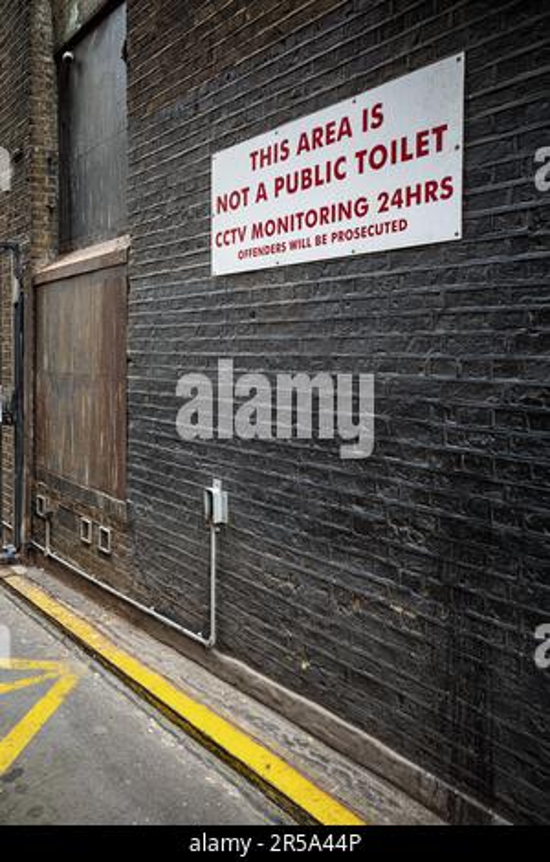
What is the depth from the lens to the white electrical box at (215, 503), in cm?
495.7
